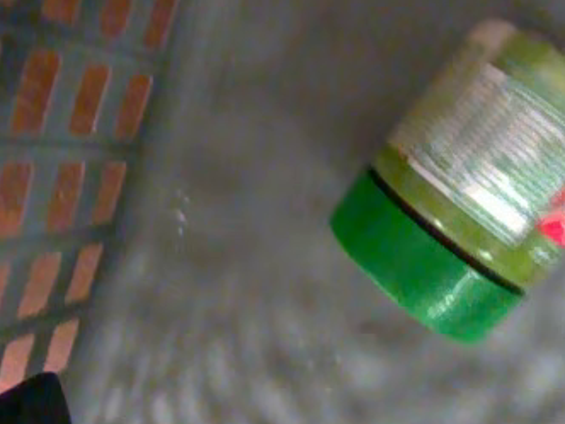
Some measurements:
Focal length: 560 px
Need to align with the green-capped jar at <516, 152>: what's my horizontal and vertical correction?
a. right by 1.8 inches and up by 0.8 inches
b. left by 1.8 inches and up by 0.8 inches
a. right by 1.8 inches and up by 0.8 inches
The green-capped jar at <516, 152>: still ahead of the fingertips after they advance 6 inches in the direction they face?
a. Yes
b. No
b. No
